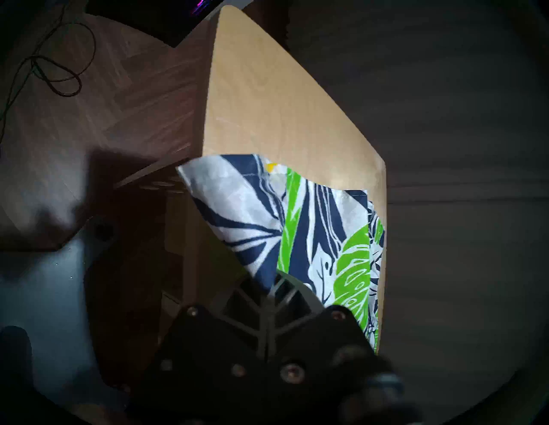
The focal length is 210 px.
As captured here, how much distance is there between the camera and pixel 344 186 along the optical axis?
329 mm

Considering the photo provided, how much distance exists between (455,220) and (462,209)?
59 millimetres

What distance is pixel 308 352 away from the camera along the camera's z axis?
0.192ft

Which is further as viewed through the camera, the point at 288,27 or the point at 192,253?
the point at 288,27

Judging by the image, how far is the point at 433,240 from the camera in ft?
2.914

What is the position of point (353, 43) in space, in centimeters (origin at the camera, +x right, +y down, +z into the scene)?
(51.8, -104.8, 114.2)

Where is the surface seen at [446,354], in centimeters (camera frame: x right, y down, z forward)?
(84.3, 68.7, 77.7)

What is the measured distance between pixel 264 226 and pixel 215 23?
0.560 feet

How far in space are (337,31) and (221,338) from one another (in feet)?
5.749

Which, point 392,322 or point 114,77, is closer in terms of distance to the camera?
point 114,77

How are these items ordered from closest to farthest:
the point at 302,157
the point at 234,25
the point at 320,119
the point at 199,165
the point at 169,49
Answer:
1. the point at 199,165
2. the point at 234,25
3. the point at 302,157
4. the point at 320,119
5. the point at 169,49

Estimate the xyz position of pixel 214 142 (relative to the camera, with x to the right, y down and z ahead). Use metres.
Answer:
(-0.039, -0.048, 0.143)

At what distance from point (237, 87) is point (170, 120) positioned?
0.848 meters

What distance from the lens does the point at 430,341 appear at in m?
0.841

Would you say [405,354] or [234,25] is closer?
[234,25]

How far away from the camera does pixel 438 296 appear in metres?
0.852

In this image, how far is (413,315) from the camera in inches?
35.93

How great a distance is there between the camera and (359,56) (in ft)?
3.666

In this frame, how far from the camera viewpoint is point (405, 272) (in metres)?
0.959

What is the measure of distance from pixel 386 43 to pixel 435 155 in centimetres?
72.5

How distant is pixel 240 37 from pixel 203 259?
0.608 ft

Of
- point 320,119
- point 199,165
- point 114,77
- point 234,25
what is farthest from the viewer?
point 114,77

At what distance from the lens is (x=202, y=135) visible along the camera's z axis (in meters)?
0.137
